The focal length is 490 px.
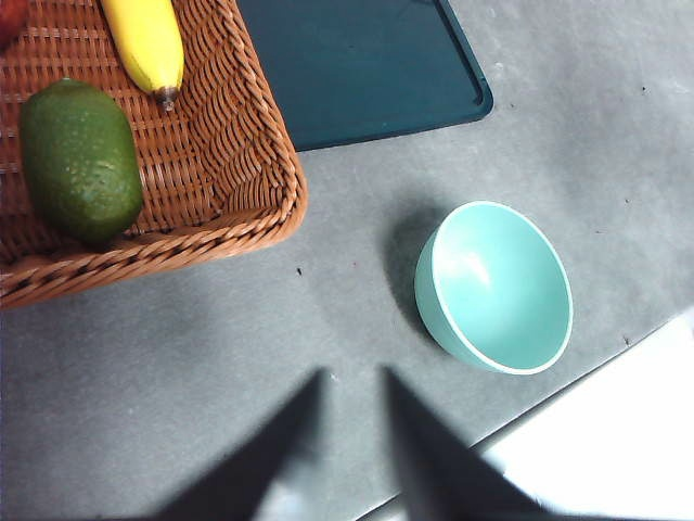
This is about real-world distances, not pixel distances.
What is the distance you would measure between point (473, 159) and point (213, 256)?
279 millimetres

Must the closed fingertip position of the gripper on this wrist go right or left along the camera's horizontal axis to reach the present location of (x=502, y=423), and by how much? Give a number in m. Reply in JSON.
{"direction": "right", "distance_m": 0.108}

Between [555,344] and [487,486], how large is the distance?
0.297 metres

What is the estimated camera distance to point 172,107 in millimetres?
313

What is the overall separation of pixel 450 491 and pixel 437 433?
0.017 m

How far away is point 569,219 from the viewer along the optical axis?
477mm

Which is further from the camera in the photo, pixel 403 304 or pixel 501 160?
pixel 501 160

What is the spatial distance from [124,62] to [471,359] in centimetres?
27.9

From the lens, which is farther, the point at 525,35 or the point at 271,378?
the point at 525,35

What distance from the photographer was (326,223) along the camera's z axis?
34.9 centimetres

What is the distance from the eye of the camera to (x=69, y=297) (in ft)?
0.855

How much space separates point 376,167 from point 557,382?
0.745 feet

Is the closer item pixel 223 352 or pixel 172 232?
pixel 172 232

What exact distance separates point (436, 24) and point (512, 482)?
48.4 centimetres

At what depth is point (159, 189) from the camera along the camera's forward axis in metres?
0.295

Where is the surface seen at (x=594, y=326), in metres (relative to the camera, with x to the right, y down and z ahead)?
(0.214, 0.058, 0.443)

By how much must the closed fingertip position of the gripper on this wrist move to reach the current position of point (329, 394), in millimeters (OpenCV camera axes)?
(-17, 54, 185)

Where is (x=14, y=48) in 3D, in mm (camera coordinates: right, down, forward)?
(-194, -122, 280)

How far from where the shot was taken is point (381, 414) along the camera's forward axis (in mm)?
321

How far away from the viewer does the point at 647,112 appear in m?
0.615

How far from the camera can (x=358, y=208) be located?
1.202ft

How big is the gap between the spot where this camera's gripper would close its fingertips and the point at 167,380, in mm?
182

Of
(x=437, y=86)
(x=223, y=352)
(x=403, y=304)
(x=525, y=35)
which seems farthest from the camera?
(x=525, y=35)

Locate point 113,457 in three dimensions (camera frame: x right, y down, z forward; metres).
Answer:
(-0.121, 0.098, 0.247)

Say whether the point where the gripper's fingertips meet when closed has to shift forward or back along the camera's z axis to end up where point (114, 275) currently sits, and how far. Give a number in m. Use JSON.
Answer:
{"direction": "forward", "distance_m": 0.099}

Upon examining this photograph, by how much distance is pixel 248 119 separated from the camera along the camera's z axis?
0.941 feet

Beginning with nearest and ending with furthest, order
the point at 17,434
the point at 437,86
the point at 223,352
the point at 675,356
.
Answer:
1. the point at 17,434
2. the point at 223,352
3. the point at 437,86
4. the point at 675,356
